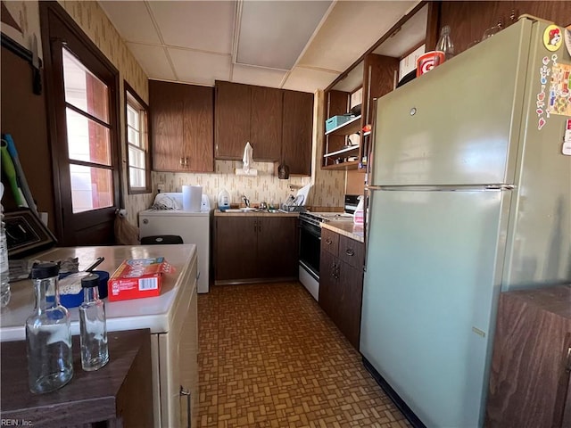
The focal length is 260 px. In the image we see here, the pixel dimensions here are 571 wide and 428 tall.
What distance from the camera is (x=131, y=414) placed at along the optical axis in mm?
461

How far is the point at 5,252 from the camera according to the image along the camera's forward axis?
0.67m

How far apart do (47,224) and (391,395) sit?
6.71 feet

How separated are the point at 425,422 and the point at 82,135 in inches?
100

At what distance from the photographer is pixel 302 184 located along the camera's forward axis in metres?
3.70

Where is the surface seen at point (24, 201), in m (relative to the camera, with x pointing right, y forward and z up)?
(-1.03, 1.03, 0.05)

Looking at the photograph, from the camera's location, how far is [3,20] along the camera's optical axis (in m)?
1.00

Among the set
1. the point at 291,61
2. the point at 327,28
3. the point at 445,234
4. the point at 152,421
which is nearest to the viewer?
the point at 152,421

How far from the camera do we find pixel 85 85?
1790mm

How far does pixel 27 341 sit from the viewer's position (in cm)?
44

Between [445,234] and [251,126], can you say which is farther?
[251,126]

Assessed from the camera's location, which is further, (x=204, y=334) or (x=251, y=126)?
(x=251, y=126)

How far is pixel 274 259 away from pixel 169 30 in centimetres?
240

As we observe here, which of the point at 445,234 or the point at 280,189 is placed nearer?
the point at 445,234

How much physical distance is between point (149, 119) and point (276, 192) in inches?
69.3

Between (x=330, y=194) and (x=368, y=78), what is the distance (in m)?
1.49

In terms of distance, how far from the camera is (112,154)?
2.12 meters

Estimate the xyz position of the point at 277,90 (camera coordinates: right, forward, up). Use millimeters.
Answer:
(-105, 3227, 1534)

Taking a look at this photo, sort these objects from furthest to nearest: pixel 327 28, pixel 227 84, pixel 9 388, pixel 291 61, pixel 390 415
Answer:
pixel 227 84, pixel 291 61, pixel 327 28, pixel 390 415, pixel 9 388

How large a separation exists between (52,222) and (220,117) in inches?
85.9

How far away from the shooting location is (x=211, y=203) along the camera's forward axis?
134 inches

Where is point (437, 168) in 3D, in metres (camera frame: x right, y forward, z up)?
(0.67, 1.14, 0.20)

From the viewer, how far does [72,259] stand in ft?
2.97
